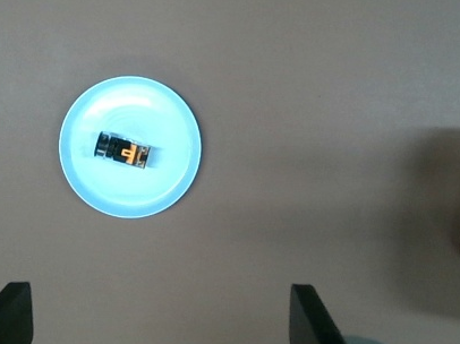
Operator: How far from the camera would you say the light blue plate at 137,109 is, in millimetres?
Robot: Looks like 583 mm.
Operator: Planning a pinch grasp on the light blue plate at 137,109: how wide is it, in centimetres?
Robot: About 19 cm across.
